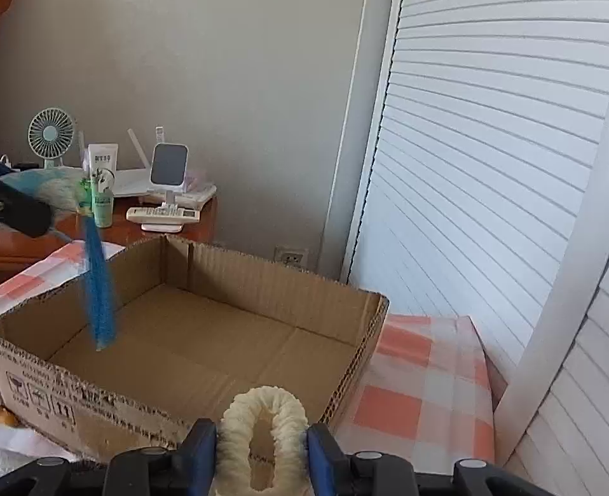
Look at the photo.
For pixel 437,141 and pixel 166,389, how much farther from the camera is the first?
38.0 cm

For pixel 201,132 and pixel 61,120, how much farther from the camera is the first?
23.9 cm

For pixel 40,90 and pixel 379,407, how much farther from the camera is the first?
55.1 cm

